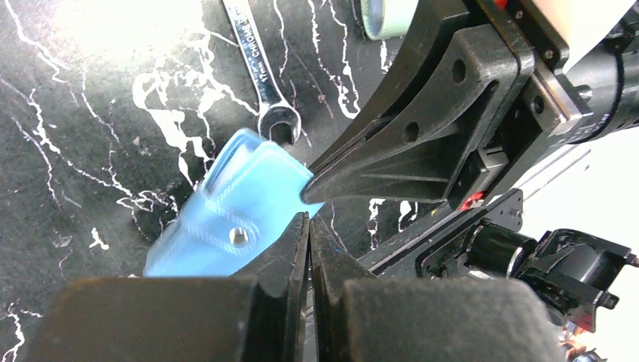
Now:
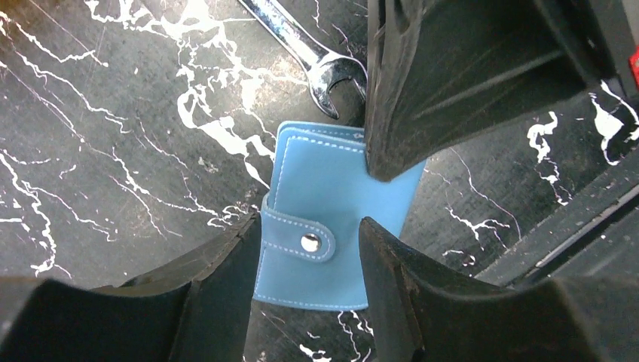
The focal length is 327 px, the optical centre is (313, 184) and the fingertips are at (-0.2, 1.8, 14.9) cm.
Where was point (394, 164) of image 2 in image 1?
[324, 196]
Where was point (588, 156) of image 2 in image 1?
[392, 223]
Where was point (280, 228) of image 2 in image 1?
[215, 218]
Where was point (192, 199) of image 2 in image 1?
[110, 173]
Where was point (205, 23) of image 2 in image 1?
[194, 25]
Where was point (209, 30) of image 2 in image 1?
[195, 33]
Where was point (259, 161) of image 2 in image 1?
[192, 160]
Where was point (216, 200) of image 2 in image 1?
[136, 182]
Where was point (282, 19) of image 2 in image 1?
[259, 59]
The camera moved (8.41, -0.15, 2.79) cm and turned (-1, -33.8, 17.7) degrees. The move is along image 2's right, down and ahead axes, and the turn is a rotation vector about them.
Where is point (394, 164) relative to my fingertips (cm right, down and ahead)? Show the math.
In image 1: (324, 196)
Lens distortion: small
Without the rotation = (324, 196) rotated by (1, 33.8, -17.7) degrees = (548, 152)
Disparity in x = 548 − 394 = 154 px
Pixels from centre = 548 − 313 = 235 px
Depth = (focal length × move right − pixels from centre × move ahead) / disparity = (327 × 8.41 − 235 × 2.79) / 154 = (2750.07 − 655.65) / 154 = 2094.42 / 154 = 13.6 cm
Right of the camera = (x − centre x) × depth / focal length = (394 − 313) × 13.6 / 327 = 3.4 cm
Down from the camera = (y − centre y) × depth / focal length = (164 − 184) × 13.6 / 327 = -0.8 cm
Offset = (right, down, depth) − fingertips = (3.4, -0.8, 13.6) − (-0.2, 1.8, 14.9) = (3.6, -2.6, -1.3) cm
Would closing now pinch that exact spot? no
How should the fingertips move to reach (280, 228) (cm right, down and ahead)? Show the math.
In image 1: (215, 218)
Lens distortion: small
Without the rotation = (215, 218) rotated by (1, 33.8, -17.7) degrees = (425, 210)
Disparity in x = 425 − 280 = 145 px
Pixels from centre = 425 − 313 = 112 px
Depth = (focal length × move right − pixels from centre × move ahead) / disparity = (327 × 8.41 − 112 × 2.79) / 145 = (2750.07 − 312.48) / 145 = 2437.59 / 145 = 16.8 cm
Right of the camera = (x − centre x) × depth / focal length = (280 − 313) × 16.8 / 327 = -1.7 cm
Down from the camera = (y − centre y) × depth / focal length = (228 − 184) × 16.8 / 327 = 2.3 cm
Offset = (right, down, depth) − fingertips = (-1.7, 2.3, 16.8) − (-0.2, 1.8, 14.9) = (-1.5, 0.5, 1.9) cm
Would closing now pinch that exact spot? maybe
